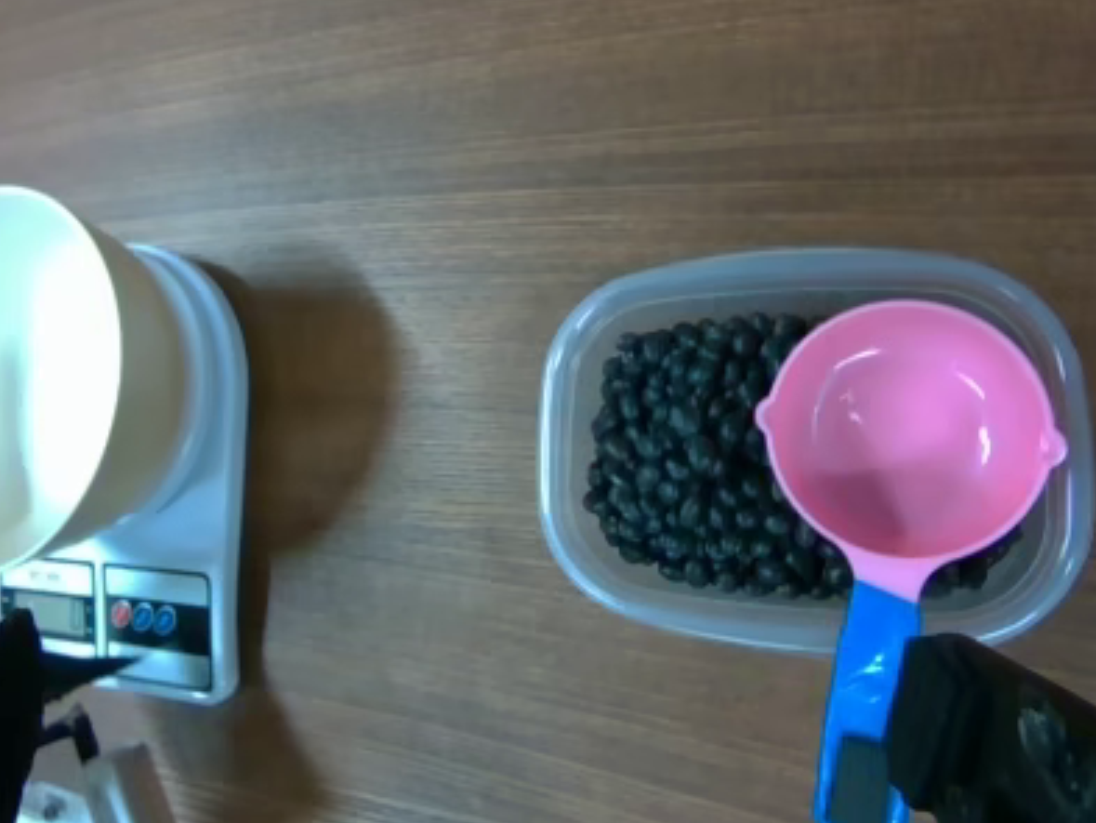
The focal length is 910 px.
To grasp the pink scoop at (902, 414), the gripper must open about 7.4 cm.
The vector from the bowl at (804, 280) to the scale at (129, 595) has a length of 34.1 cm.
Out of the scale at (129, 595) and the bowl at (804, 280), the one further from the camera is the scale.
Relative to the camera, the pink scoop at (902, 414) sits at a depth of 27.7 cm.
